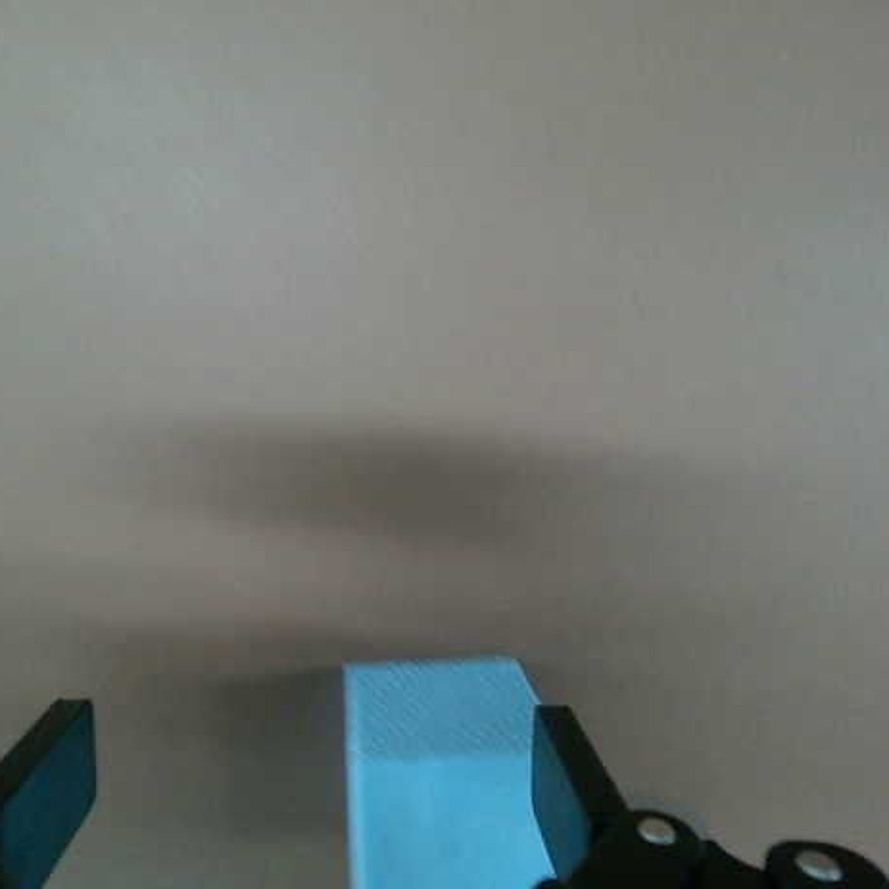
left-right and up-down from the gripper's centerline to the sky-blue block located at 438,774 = 0.030 m to the right / 0.027 m down.
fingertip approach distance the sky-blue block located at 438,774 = 0.024 m.
